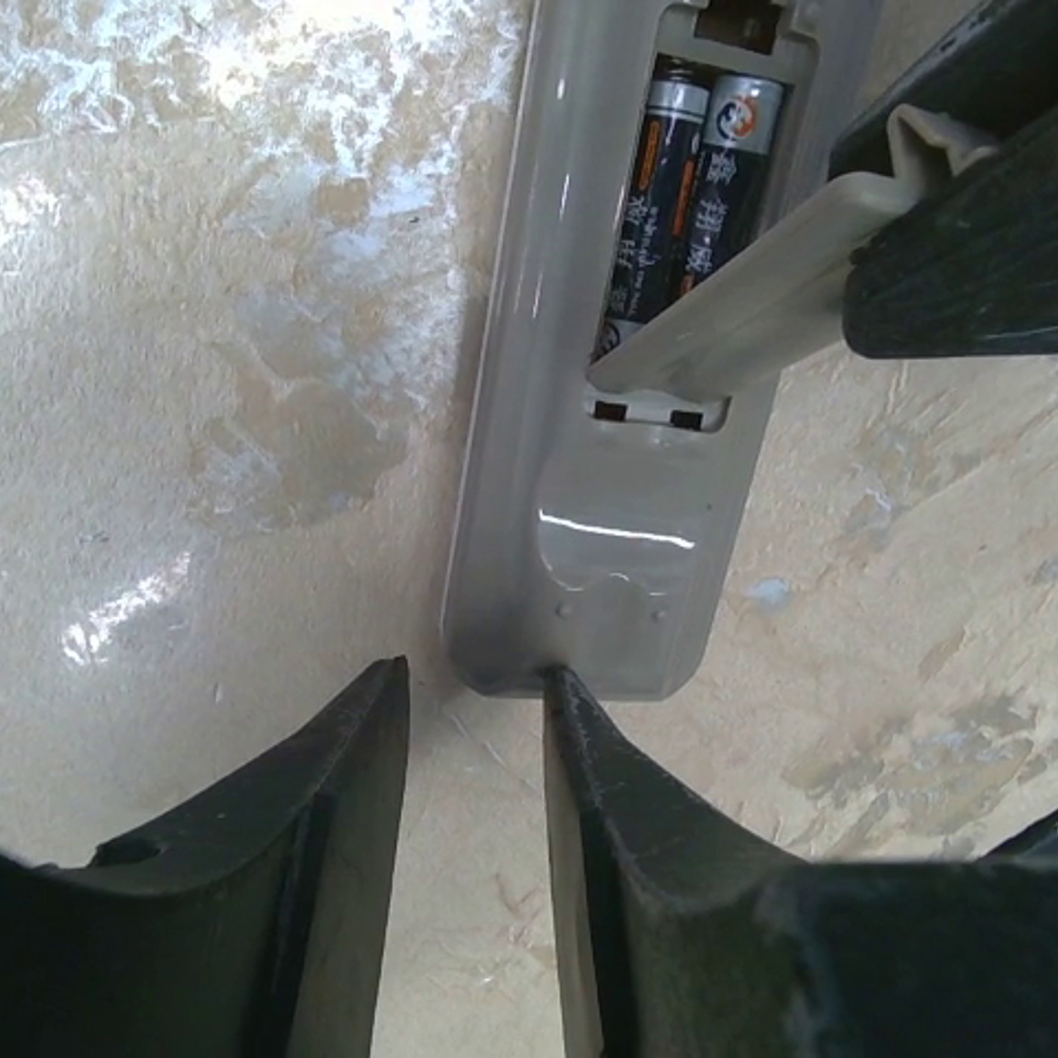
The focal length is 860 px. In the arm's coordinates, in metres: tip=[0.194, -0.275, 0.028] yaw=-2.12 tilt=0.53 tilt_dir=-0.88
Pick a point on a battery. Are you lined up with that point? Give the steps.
Battery: pixel (743, 104)
Where the gripper would land: (472, 673)
Error right in the picture ≈ 0.038 m
Error up in the picture ≈ 0.090 m
Picture right, in the arm's axes = (cos(yaw), sin(yaw)) = (cos(-2.12), sin(-2.12)) = (-0.522, -0.853)
Picture up, in the arm's axes = (-sin(yaw), cos(yaw)) = (0.853, -0.522)
Move = error right · picture right + error up · picture up = 0.038 · (-0.522, -0.853) + 0.090 · (0.853, -0.522) = (0.057, -0.079) m
New position = tip + move = (0.194, -0.275) + (0.057, -0.079) = (0.251, -0.354) m
Length of the move = √(0.057² + (-0.079)²) = 0.097 m
Lined up (within 0.02 m)? 0.097 ≥ 0.02, so no
